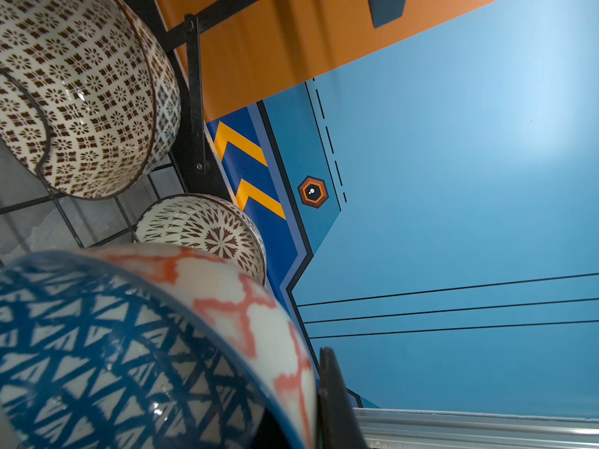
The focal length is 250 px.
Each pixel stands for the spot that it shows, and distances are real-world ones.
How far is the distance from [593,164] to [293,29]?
1.243 ft

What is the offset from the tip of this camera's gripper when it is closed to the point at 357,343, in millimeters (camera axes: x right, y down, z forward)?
(102, 157, 369)

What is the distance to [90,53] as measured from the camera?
181 mm

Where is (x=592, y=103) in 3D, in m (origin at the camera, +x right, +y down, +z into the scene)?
(0.312, -0.120, 0.246)

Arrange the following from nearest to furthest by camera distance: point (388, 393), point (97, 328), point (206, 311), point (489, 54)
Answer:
point (206, 311) < point (97, 328) < point (489, 54) < point (388, 393)

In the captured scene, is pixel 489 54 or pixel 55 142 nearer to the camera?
pixel 55 142

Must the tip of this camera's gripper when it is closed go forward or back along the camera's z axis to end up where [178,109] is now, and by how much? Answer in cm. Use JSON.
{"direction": "forward", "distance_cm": 7.0}

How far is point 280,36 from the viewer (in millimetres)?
312

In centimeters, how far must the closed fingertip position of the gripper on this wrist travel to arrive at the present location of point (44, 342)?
9.8

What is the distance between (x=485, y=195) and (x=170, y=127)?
13.87 inches

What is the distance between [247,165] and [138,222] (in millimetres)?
205

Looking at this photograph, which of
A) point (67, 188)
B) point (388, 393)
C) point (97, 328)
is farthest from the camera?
point (388, 393)

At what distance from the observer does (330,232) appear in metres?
0.40

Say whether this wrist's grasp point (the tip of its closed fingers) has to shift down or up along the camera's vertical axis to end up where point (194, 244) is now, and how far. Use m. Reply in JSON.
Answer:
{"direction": "up", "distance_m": 0.030}

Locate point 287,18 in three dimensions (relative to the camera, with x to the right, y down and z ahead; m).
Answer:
(-0.014, -0.233, 0.302)

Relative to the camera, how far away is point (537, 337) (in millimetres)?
358

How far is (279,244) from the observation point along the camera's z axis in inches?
16.98

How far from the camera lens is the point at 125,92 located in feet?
0.63

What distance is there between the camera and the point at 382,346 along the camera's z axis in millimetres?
449

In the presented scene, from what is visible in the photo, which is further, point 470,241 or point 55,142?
point 470,241

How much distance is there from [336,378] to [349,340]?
428mm

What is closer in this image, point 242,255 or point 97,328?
point 97,328

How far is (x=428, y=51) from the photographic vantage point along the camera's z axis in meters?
0.27

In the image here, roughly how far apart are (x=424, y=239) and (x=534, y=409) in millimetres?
349

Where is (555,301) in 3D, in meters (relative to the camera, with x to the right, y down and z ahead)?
(0.359, 0.101, 0.331)

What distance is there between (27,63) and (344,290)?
41.2 cm

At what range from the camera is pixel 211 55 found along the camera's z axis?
34.6cm
